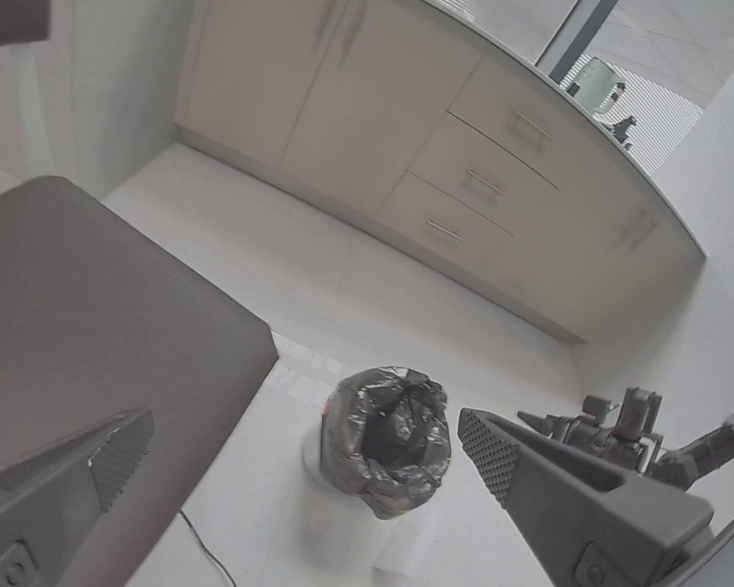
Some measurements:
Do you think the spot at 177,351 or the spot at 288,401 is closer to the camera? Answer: the spot at 177,351
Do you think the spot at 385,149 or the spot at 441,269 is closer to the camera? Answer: the spot at 385,149
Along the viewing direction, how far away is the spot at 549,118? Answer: 0.818 metres
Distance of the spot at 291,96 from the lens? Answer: 0.846 metres
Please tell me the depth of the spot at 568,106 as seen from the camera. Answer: 0.781 metres
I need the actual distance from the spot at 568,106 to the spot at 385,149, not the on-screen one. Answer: 0.559 metres
